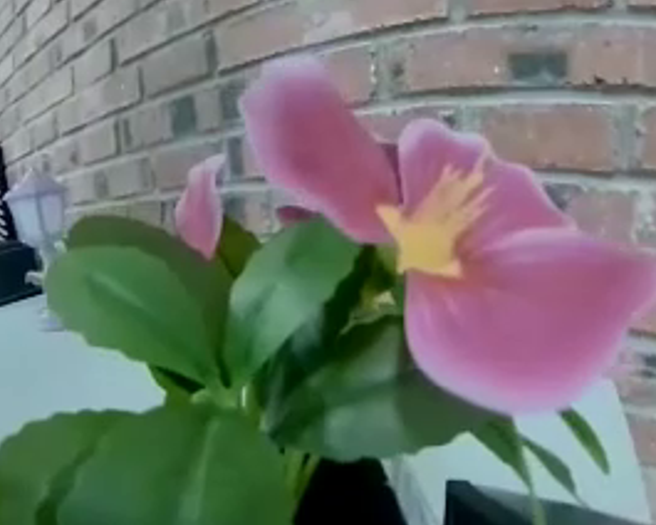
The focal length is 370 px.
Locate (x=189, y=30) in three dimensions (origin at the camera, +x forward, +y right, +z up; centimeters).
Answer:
(37.3, -15.0, 26.6)

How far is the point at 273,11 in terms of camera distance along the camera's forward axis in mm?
326

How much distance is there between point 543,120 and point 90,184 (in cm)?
59.1

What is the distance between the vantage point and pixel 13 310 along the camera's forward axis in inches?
18.07

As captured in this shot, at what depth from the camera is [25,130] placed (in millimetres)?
591

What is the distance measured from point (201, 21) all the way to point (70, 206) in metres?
0.40

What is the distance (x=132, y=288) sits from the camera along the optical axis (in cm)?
8.4

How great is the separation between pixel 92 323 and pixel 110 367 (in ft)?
0.86

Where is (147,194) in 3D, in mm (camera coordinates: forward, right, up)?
(458, -237, 94)

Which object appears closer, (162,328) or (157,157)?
(162,328)

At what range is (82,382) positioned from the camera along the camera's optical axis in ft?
0.88

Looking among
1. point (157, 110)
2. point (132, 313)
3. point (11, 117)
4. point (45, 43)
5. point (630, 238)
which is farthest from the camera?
point (11, 117)

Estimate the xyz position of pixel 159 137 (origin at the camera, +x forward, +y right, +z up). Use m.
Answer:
(0.427, -0.205, 0.159)

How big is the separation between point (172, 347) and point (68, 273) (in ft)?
0.11

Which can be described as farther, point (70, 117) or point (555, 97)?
point (70, 117)

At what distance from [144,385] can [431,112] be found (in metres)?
0.32

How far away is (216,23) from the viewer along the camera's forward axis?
0.36 m

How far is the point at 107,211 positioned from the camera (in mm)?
510

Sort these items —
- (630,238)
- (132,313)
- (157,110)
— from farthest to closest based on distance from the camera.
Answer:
(157,110), (630,238), (132,313)

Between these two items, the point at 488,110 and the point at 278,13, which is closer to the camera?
the point at 488,110

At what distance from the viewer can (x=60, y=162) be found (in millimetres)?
547

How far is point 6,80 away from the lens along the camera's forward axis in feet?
1.98

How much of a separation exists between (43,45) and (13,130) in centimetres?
22.0
